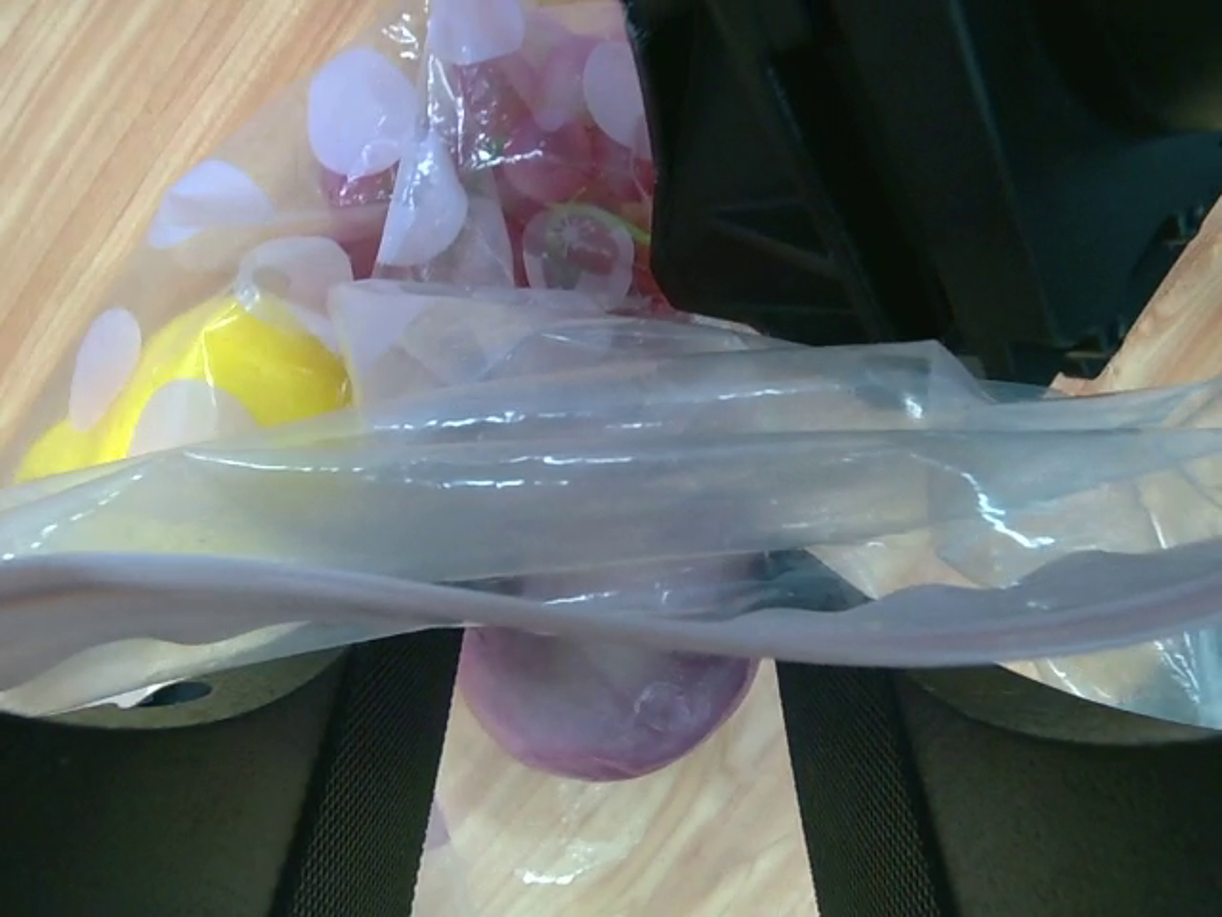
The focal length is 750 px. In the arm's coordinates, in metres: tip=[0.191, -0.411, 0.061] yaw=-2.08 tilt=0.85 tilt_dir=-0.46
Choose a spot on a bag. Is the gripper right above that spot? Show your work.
Bag: pixel (426, 352)
Spot straight below the gripper: (618, 566)
Offset right in the picture ≈ -0.030 m
Offset up in the picture ≈ 0.038 m
Picture right, in the arm's axes = (cos(yaw), sin(yaw)) = (cos(-2.08), sin(-2.08)) = (-0.487, -0.873)
Picture up, in the arm's axes = (-sin(yaw), cos(yaw)) = (0.873, -0.487)
Move = offset right · picture right + offset up · picture up = -0.030 · (-0.487, -0.873) + 0.038 · (0.873, -0.487) = (0.048, 0.008) m
Goal = tip + move = (0.191, -0.411) + (0.048, 0.008) = (0.239, -0.403) m
Length of the move = √(0.048² + 0.008²) = 0.049 m
Lined up (within 0.02 m)? 0.049 ≥ 0.02, so no
